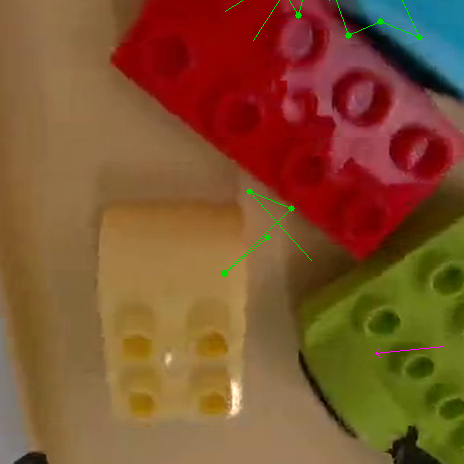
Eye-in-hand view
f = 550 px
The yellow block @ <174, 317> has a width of 34 mm.
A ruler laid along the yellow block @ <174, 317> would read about 53 mm.
